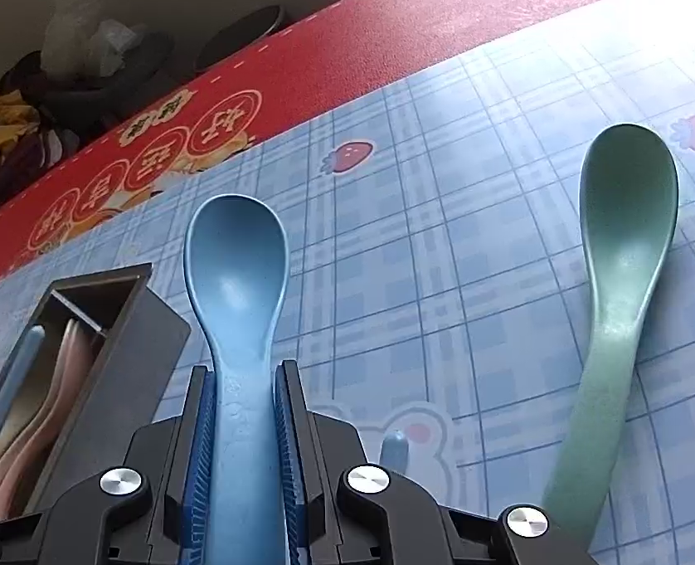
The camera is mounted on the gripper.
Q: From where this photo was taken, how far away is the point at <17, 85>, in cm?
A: Roughly 89.3 centimeters from the viewpoint.
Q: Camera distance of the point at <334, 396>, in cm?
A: About 18.1 centimeters.
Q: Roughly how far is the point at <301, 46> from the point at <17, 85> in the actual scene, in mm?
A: It comes to 863 millimeters.
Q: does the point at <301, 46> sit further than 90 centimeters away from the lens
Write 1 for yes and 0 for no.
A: 0
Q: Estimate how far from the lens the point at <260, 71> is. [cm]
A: Somewhere near 41.6 centimeters.
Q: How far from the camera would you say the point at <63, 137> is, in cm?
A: The camera is 86.0 centimeters from the point at <63, 137>.
